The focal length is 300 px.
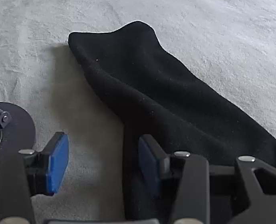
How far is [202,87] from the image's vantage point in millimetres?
235

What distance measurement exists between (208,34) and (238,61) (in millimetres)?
63

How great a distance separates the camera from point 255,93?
9.35 inches

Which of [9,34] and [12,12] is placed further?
[12,12]

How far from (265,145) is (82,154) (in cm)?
11.9

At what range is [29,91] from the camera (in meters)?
0.246

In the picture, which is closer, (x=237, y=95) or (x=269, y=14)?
(x=237, y=95)

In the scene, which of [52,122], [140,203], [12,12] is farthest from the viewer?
[12,12]

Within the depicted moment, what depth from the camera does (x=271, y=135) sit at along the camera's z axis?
0.642ft

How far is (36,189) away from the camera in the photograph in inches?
3.82

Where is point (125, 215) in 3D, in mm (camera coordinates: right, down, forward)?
(-6, 56, 153)

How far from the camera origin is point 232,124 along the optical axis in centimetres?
20.6

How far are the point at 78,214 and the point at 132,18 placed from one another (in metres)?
0.253

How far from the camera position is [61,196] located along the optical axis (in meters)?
0.169

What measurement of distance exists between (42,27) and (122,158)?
22.1 centimetres

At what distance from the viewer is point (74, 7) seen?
0.378 metres

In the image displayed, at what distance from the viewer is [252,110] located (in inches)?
8.79

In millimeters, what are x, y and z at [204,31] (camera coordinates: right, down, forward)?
(78, -90, 325)

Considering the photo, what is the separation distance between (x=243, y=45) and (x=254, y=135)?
0.137 metres

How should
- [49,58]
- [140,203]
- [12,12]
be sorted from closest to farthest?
[140,203], [49,58], [12,12]

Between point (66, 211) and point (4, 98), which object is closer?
point (66, 211)

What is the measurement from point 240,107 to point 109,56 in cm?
12.6

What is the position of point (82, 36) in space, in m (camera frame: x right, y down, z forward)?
(-0.056, -0.077, 0.293)
